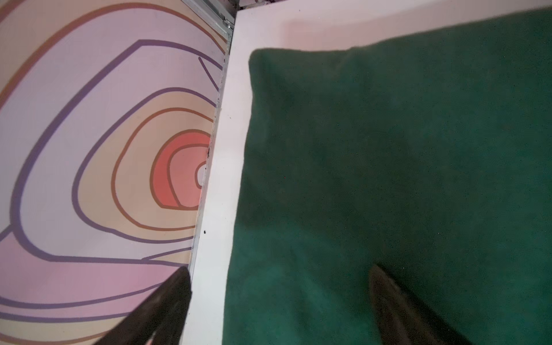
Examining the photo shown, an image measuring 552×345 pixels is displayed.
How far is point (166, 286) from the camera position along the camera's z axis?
0.078 m

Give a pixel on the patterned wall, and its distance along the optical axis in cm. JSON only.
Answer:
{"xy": [104, 150], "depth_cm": 16.8}

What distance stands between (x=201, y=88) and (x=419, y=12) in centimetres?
21.6

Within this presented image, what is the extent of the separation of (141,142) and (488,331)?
26.0cm

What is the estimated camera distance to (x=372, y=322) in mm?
96

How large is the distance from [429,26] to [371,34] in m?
0.032

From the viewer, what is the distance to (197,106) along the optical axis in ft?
0.774

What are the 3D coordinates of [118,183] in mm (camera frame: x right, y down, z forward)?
(-149, 12, 182)

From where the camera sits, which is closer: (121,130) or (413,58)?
(413,58)

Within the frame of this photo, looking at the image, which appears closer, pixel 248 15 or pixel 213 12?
pixel 248 15

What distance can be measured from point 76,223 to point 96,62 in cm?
12.5

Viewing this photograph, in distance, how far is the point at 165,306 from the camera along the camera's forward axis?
76 millimetres

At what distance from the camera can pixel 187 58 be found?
215mm

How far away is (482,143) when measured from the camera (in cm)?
7.8

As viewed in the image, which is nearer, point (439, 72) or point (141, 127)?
point (439, 72)

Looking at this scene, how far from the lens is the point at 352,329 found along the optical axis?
10.0cm

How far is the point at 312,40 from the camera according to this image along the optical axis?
0.151m

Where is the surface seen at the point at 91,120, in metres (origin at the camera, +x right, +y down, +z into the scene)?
(-0.151, -0.037, 0.157)

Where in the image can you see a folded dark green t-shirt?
(388, 164)
